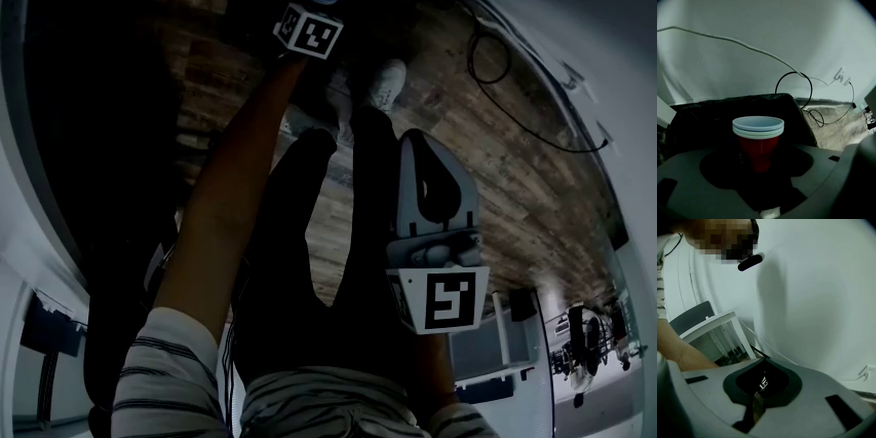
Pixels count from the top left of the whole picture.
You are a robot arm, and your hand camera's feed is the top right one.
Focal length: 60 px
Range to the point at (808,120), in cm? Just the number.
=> 51.6
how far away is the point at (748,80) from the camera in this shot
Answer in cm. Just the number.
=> 27.3
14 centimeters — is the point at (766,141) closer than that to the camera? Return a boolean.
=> true
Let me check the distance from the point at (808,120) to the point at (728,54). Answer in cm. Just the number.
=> 66.8
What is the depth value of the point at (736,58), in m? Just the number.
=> 0.177
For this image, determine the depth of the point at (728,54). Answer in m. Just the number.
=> 0.155
